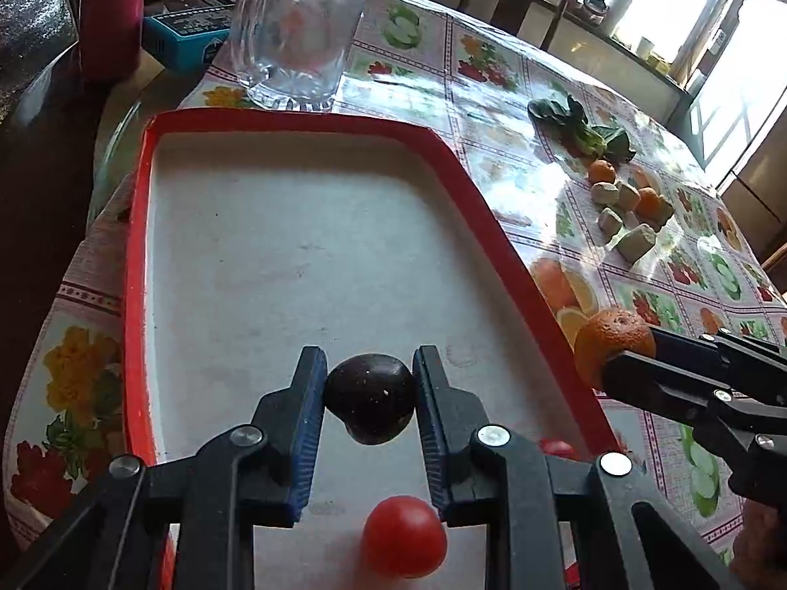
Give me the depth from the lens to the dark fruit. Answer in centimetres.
10.9 centimeters

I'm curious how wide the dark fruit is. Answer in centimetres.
2.5 centimeters

